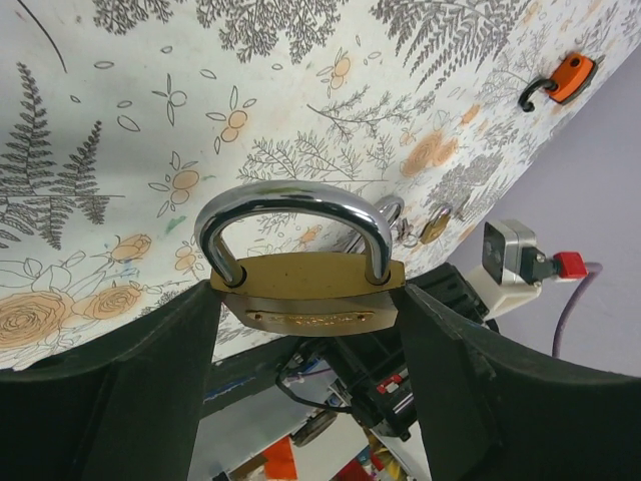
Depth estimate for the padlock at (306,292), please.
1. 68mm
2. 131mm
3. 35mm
2.

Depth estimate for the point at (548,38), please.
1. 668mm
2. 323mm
2.

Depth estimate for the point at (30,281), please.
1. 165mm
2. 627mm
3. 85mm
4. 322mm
1.

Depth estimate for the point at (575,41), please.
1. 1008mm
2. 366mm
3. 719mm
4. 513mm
2.

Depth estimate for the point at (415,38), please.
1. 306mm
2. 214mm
2.

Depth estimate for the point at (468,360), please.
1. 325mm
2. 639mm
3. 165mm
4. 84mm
4.

